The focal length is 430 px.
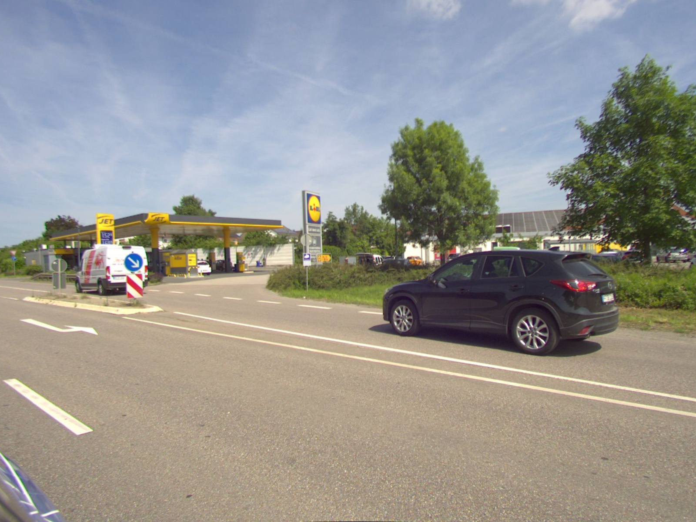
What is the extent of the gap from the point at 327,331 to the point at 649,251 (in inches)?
657

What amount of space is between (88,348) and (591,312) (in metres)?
8.52

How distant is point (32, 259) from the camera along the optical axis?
6330 centimetres

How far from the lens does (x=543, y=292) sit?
651 centimetres

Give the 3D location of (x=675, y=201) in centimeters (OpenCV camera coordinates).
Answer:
(1356, -239, 1760)

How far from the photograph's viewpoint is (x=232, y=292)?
78.8 ft

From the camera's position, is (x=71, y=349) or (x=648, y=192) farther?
(x=648, y=192)

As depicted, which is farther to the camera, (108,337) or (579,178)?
(579,178)

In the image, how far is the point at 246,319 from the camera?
12209mm

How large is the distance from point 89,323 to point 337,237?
65267 mm

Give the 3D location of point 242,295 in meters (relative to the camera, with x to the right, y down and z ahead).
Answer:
(-5.48, 1.72, 22.67)

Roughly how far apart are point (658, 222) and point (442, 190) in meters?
8.57

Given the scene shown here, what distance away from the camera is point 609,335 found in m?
5.98

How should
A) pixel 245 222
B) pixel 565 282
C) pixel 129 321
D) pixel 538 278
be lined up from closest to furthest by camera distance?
pixel 565 282 → pixel 538 278 → pixel 129 321 → pixel 245 222

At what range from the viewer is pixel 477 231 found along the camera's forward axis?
2006 centimetres

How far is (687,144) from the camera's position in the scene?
693 inches

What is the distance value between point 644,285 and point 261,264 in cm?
6391

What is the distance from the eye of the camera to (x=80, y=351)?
25.8 feet

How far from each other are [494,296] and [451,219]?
1280 cm

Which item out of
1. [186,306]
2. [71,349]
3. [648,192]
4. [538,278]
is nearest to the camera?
[538,278]

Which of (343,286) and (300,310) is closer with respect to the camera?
(300,310)

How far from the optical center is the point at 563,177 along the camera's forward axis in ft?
68.5

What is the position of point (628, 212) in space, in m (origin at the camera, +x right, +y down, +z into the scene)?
(11.55, -1.95, 17.59)
